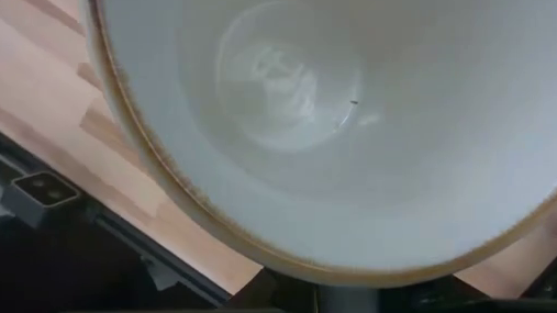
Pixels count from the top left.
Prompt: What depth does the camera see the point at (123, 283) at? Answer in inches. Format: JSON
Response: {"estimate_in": 15}

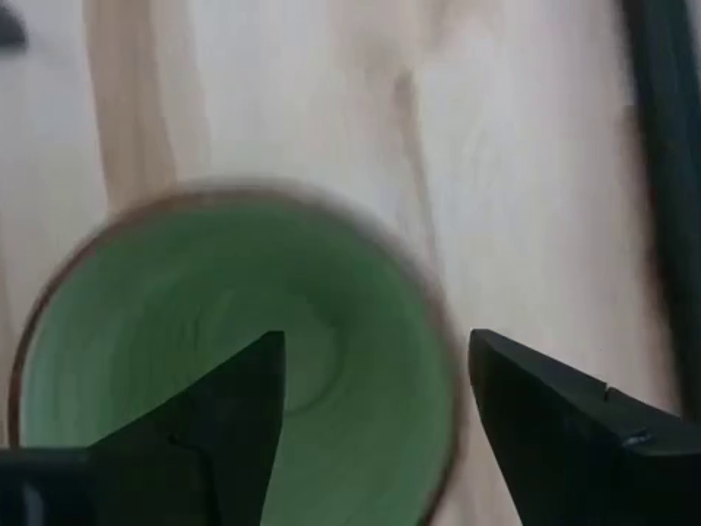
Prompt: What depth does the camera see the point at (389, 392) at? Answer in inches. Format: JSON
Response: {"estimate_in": 8}

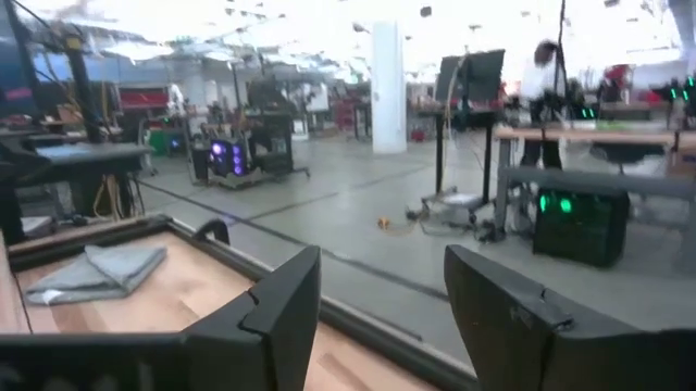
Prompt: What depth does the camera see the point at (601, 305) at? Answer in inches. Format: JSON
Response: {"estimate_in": 74}

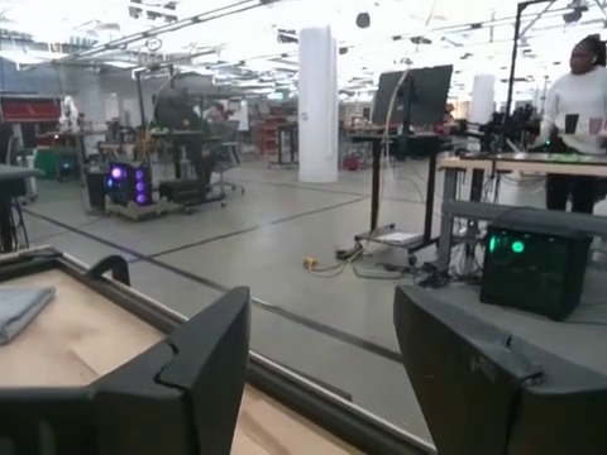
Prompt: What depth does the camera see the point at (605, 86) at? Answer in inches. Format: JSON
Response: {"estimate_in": 113}

